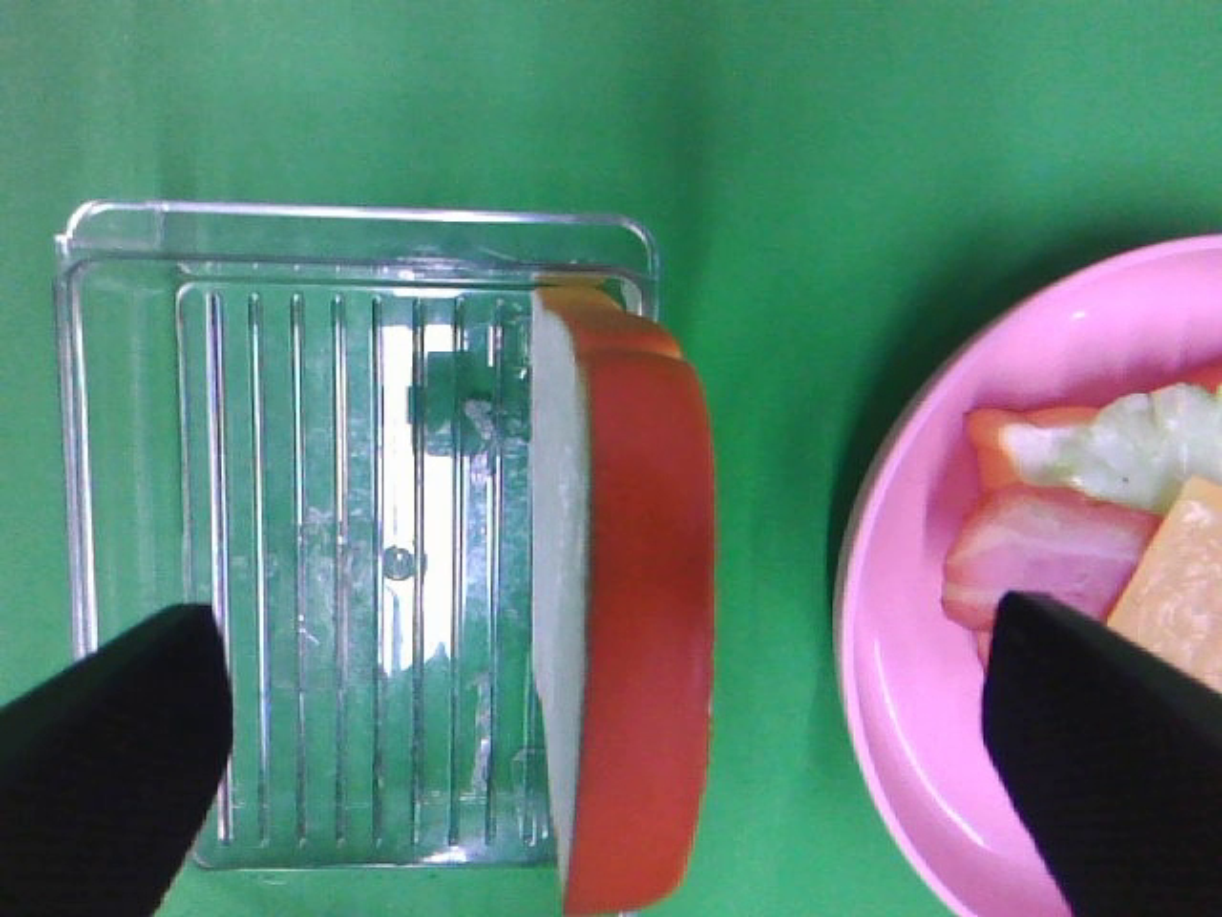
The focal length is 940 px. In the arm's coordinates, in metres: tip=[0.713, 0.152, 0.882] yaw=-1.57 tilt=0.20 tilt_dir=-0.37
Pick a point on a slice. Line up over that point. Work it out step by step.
Slice: at (621, 447)
Where the gripper would land: (597, 622)
Gap right in the image ~ 0.004 m
Gap up in the image ~ 0.023 m
Image right, in the arm's axes = (cos(yaw), sin(yaw)) = (cos(-1.57), sin(-1.57)) = (0.001, -1.000)
Image up, in the arm's axes = (-sin(yaw), cos(yaw)) = (1.000, 0.001)
Move = gap right * image right + gap up * image up = 0.004 * (0.001, -1.000) + 0.023 * (1.000, 0.001) = (0.023, -0.004) m
Goal = tip + move = (0.713, 0.152) + (0.023, -0.004) = (0.736, 0.148) m
Distance to move = sqrt(0.023**2 + (-0.004)**2) = 0.023 m
Lined up already (within 0.02 m)? 0.023 >= 0.02, so no
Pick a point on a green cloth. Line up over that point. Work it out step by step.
Green cloth: at (854, 176)
Where the gripper would land: (597, 622)
Gap right in the image ~ 0.082 m
Gap up in the image ~ 0.074 m
Image right, in the arm's axes = (cos(yaw), sin(yaw)) = (cos(-1.57), sin(-1.57)) = (0.001, -1.000)
Image up, in the arm's axes = (-sin(yaw), cos(yaw)) = (1.000, 0.001)
Move = gap right * image right + gap up * image up = 0.082 * (0.001, -1.000) + 0.074 * (1.000, 0.001) = (0.074, -0.082) m
Goal = tip + move = (0.713, 0.152) + (0.074, -0.082) = (0.787, 0.070) m
Distance to move = sqrt(0.074**2 + (-0.082)**2) = 0.110 m
Lined up already (within 0.02 m)? 0.110 >= 0.02, so no
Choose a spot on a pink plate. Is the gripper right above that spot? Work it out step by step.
Pink plate: at (1135, 319)
Where the gripper would land: (597, 622)
Gap right in the image ~ 0.161 m
Gap up in the image ~ 0.036 m
Image right, in the arm's axes = (cos(yaw), sin(yaw)) = (cos(-1.57), sin(-1.57)) = (0.001, -1.000)
Image up, in the arm's axes = (-sin(yaw), cos(yaw)) = (1.000, 0.001)
Move = gap right * image right + gap up * image up = 0.161 * (0.001, -1.000) + 0.036 * (1.000, 0.001) = (0.036, -0.161) m
Goal = tip + move = (0.713, 0.152) + (0.036, -0.161) = (0.749, -0.009) m
Distance to move = sqrt(0.036**2 + (-0.161)**2) = 0.165 m
Lined up (within 0.02 m)? 0.165 >= 0.02, so no
